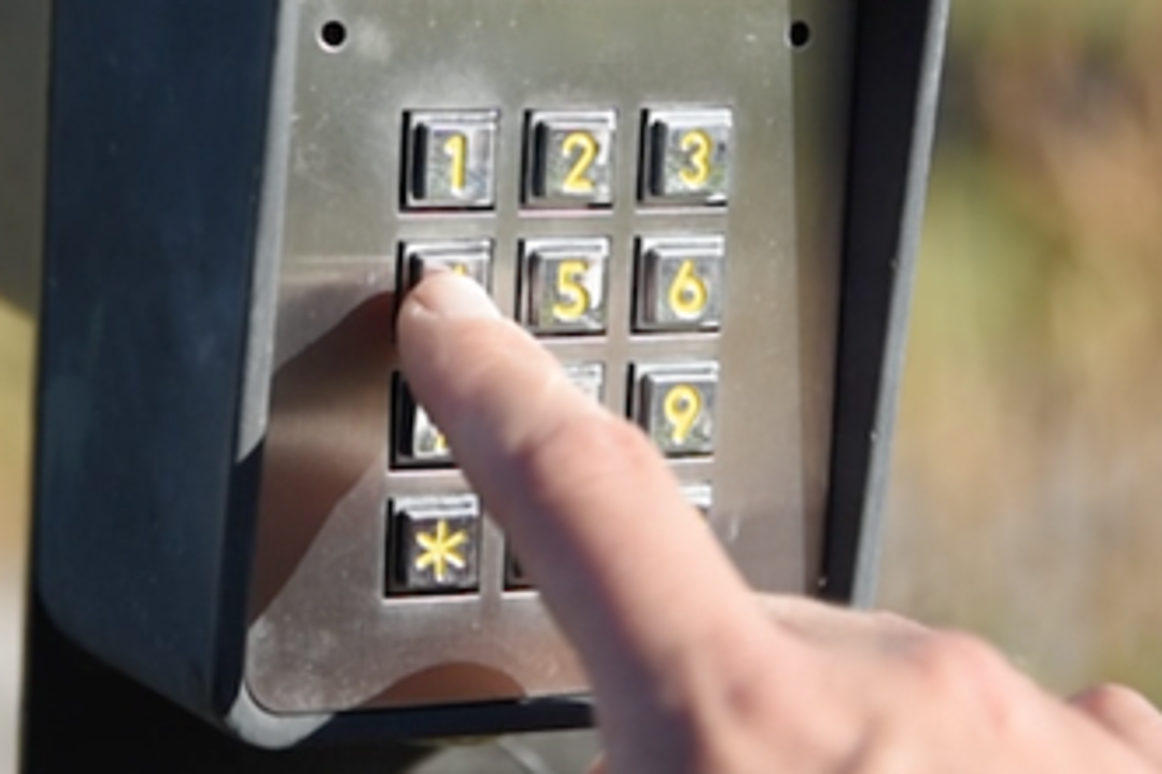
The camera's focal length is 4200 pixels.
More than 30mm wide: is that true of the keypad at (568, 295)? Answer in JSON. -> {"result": true}
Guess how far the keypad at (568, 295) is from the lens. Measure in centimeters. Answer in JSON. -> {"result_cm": 69.5}
